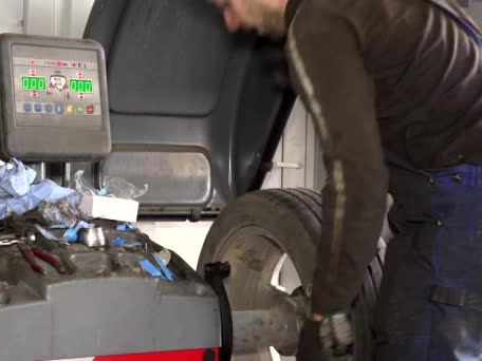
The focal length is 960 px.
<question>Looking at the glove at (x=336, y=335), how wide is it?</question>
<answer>About 10 centimeters.</answer>
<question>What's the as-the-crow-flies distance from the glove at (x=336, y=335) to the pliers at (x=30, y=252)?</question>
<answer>About 72 centimeters.</answer>
